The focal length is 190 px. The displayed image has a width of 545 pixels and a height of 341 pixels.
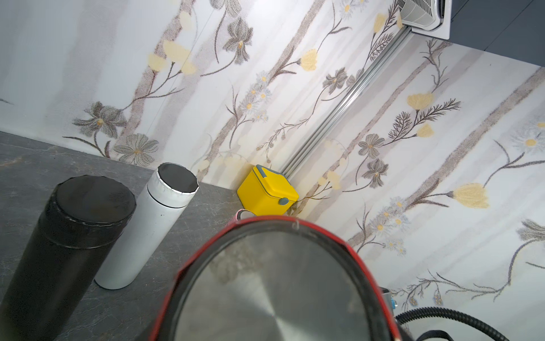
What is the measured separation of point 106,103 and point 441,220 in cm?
98.3

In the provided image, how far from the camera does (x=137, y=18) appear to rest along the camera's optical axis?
16.20 inches

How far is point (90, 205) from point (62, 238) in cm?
3.0

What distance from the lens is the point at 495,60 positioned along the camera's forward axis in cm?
60.0

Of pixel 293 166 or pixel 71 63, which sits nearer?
pixel 71 63

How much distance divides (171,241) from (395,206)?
0.704m

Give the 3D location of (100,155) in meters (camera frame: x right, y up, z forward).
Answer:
(-0.483, 0.034, 0.518)

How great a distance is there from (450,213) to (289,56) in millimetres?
684

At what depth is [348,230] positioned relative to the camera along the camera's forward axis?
0.745 meters

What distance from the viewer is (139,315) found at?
1.044 ft

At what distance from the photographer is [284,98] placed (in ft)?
2.400

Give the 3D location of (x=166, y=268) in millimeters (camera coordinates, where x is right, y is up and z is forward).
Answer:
(-234, -198, 401)

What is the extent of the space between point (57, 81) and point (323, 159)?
85.0 centimetres

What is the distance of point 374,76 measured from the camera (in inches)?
32.66

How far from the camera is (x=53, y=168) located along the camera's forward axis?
0.395 m

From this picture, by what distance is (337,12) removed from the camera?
0.629m

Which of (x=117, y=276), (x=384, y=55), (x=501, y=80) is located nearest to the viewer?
(x=117, y=276)

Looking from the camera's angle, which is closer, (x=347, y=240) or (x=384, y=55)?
(x=347, y=240)

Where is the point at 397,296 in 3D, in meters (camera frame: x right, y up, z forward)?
(0.384, -0.383, 0.609)

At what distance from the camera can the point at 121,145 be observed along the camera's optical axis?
0.535 meters

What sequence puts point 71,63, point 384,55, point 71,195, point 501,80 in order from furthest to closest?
point 384,55 > point 501,80 > point 71,63 > point 71,195

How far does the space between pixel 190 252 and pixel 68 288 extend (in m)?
0.287

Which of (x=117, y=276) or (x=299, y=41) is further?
(x=299, y=41)
